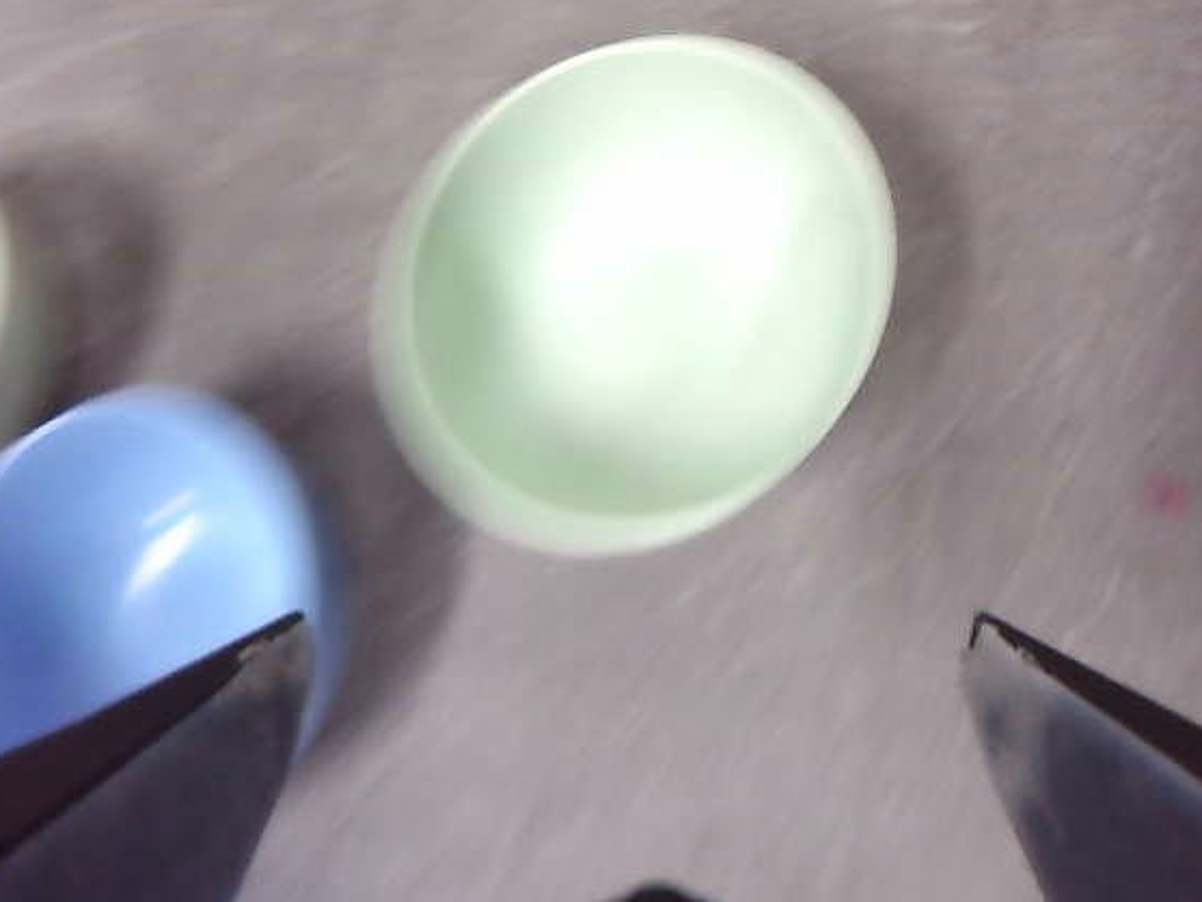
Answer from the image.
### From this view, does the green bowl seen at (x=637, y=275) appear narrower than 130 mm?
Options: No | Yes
No

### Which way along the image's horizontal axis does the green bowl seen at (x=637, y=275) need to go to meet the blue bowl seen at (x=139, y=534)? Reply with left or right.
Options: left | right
left

